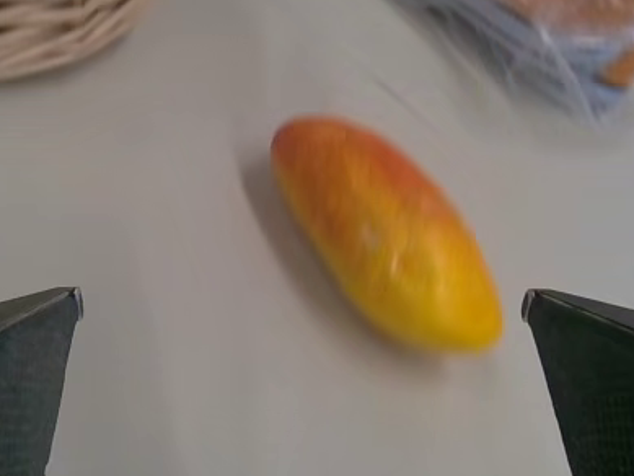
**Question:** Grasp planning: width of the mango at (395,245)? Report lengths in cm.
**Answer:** The mango at (395,245): about 5 centimeters.

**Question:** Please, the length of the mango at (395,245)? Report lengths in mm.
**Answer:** It's about 107 millimeters long.

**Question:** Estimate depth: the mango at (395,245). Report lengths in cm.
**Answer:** I'd say 22 centimeters.

